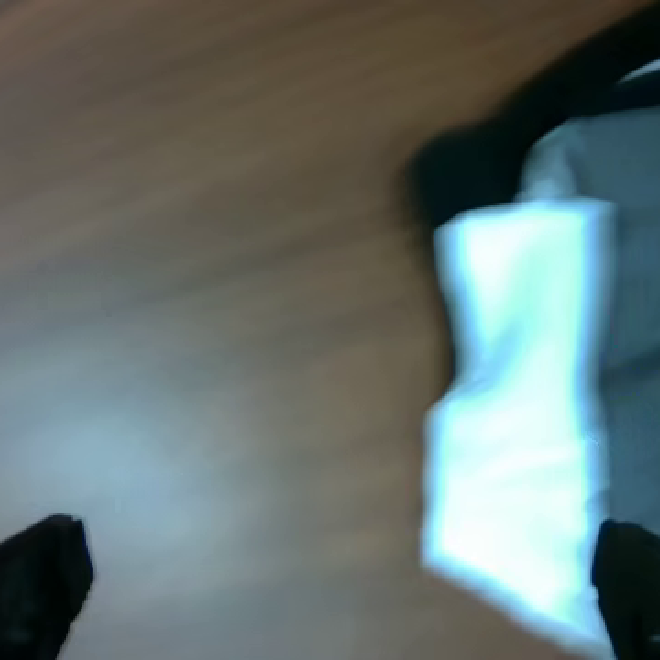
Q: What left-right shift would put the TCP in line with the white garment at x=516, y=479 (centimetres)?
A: 7.2 to the right
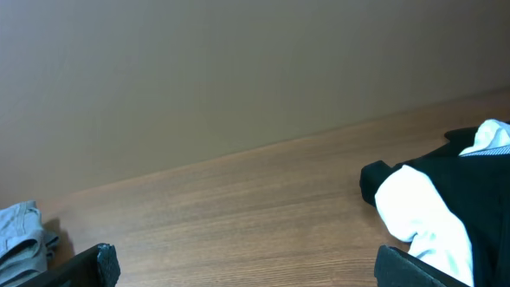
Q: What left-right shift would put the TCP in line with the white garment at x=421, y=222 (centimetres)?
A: 17.6 to the right
